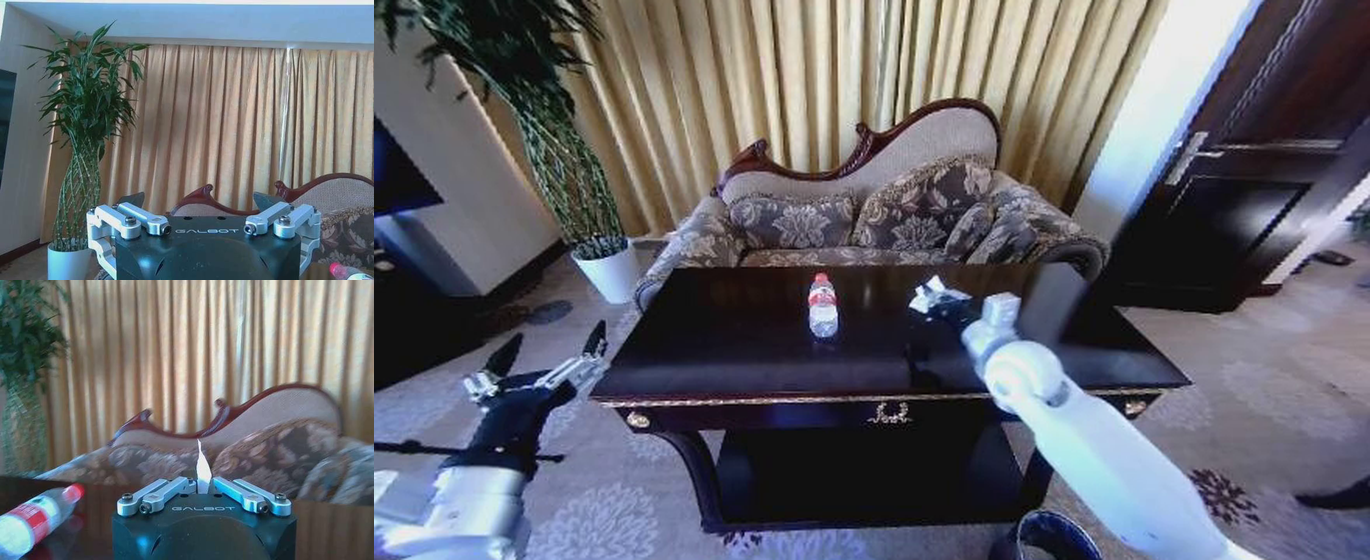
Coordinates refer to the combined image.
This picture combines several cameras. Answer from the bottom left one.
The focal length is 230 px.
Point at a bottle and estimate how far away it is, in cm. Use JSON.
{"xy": [35, 519], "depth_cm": 32.8}
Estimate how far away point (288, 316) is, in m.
2.001
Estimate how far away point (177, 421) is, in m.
2.288
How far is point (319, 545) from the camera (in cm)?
34.1
